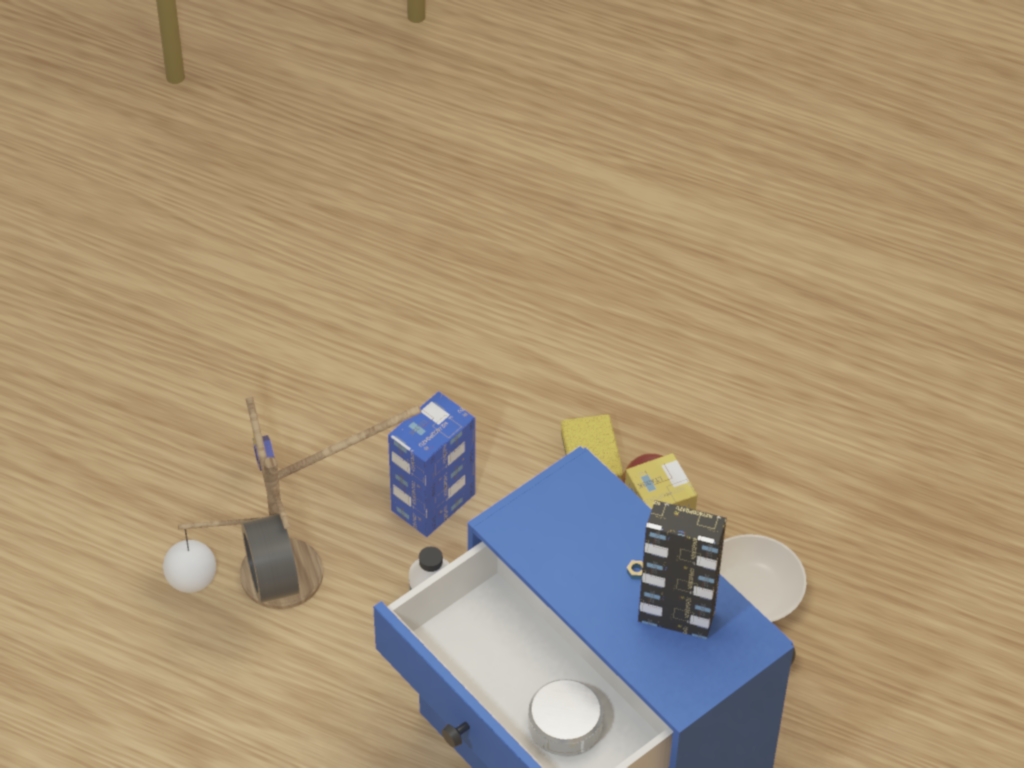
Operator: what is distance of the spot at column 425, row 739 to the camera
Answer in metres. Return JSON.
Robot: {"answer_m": 3.33}
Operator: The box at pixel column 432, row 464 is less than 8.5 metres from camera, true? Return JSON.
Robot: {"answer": true}
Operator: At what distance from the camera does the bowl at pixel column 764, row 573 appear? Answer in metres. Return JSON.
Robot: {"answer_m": 3.48}
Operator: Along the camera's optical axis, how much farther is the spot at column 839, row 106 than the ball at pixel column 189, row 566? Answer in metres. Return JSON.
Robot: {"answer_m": 0.63}
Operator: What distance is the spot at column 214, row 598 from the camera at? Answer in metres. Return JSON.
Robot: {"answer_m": 3.46}
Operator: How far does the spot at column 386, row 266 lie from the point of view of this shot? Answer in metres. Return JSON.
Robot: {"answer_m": 3.80}
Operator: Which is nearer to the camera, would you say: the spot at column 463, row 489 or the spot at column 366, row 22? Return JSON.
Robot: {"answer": "spot at column 463, row 489"}
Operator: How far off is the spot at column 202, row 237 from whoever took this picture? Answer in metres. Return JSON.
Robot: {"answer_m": 3.83}
